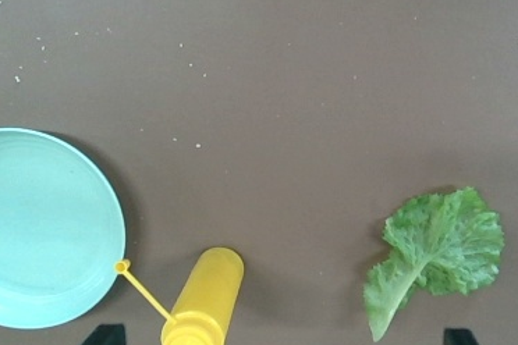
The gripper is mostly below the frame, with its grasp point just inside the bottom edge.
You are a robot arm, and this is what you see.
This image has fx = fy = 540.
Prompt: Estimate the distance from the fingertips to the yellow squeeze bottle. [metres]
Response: 0.255m

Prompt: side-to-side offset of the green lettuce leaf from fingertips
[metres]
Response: Right: 0.133m

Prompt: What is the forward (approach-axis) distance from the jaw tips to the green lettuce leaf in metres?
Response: 0.354m

